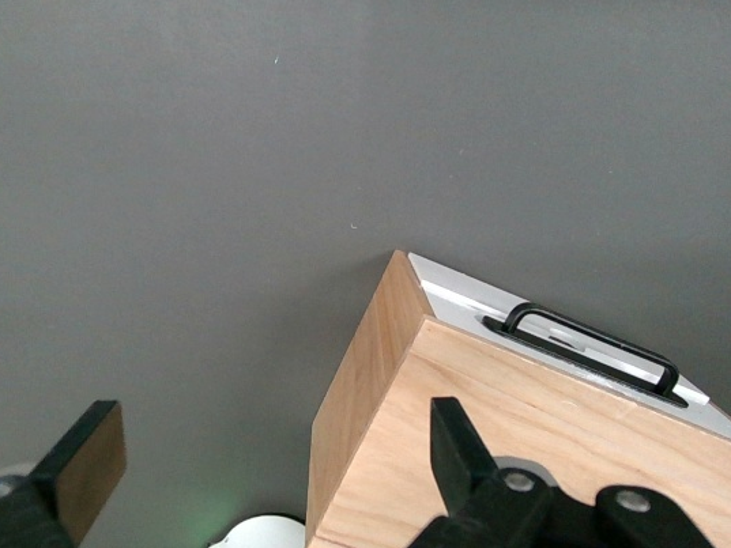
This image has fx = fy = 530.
> How much more must the gripper move forward for its fingers to be level with the box at column 512, row 448? Use cm. Round it.
26 centimetres
> What's the horizontal offset of the box at column 512, row 448 from the tool tip in this view? Use cm. Round it.
right by 18 centimetres
> is the gripper right of the handle at column 599, row 333
no
> How much more forward travel do the fingers need to be level with the handle at column 599, row 333? Use cm. Round it.
33 centimetres
